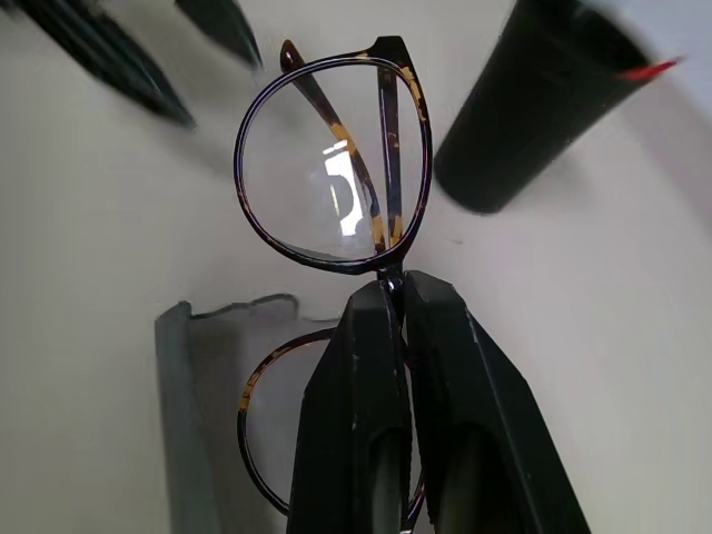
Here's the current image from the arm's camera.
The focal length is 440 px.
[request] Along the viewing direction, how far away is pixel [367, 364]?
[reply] Approx. 0.066 m.
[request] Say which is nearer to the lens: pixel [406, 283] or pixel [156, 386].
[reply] Pixel [406, 283].
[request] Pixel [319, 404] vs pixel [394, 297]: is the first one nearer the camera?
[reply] Yes.
